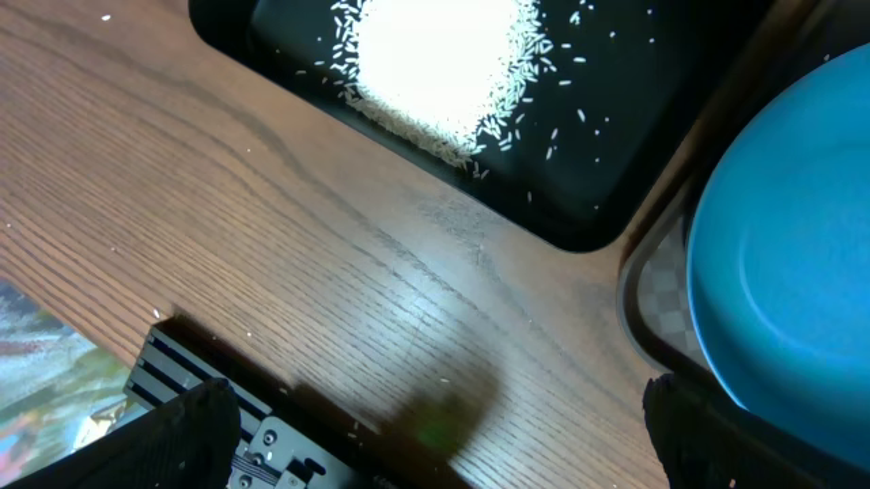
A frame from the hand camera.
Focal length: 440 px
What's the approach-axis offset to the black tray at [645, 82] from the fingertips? About 187 millimeters.
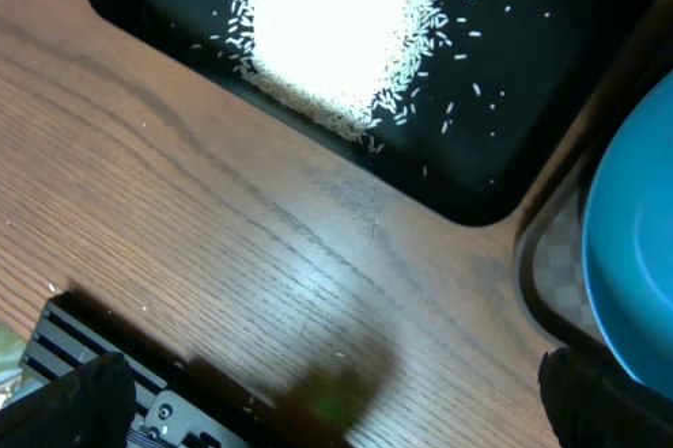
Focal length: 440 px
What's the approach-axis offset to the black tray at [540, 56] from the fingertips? About 187 millimeters.
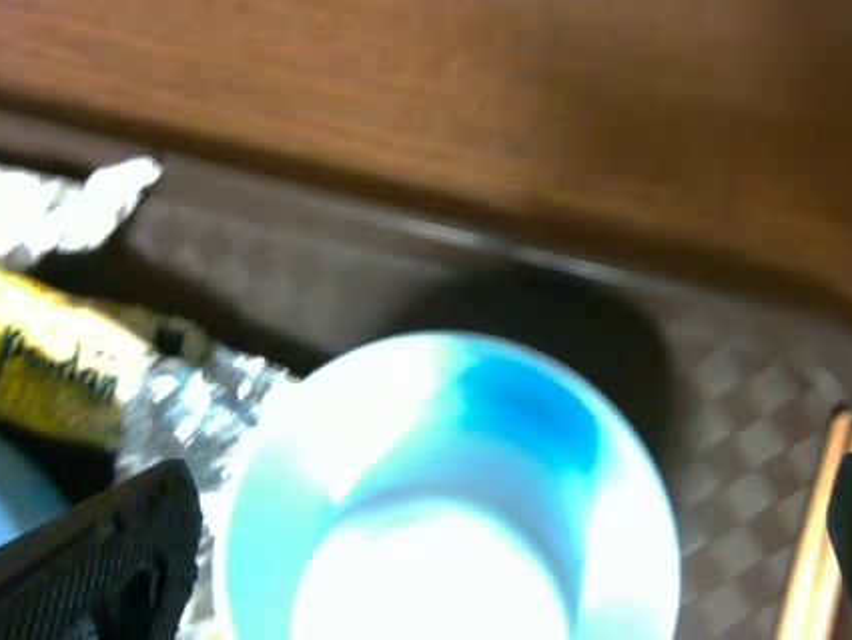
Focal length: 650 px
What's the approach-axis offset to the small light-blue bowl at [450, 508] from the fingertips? About 27 millimeters.
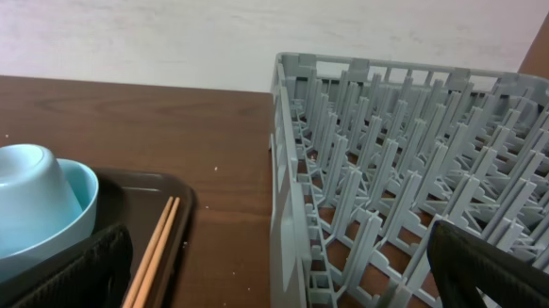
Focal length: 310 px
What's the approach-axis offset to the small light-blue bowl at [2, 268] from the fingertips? About 79 millimeters.
